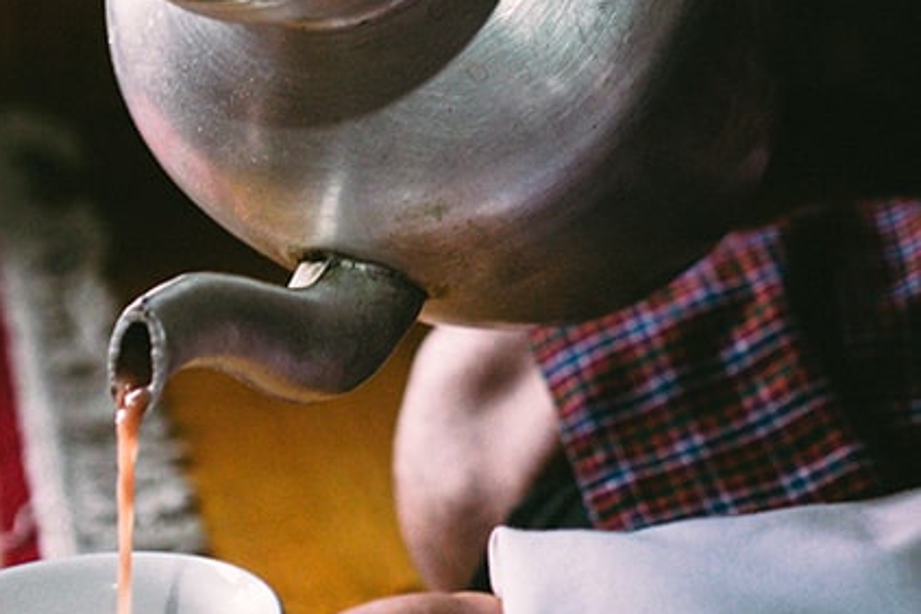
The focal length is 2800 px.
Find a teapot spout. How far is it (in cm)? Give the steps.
Position in the image: (268, 329)
Opposite edges: (109, 345), (416, 314)
Size in the image = sqrt((416 - 109)^2 + (345 - 314)^2) = 309 px
Physical size: about 8.5 cm
Distance from the camera = focal length * physical size / size in the image = 2800 * 8.5 / 309 = 77.0 cm
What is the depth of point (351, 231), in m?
0.814
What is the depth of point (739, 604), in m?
0.849
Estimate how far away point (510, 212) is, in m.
0.811
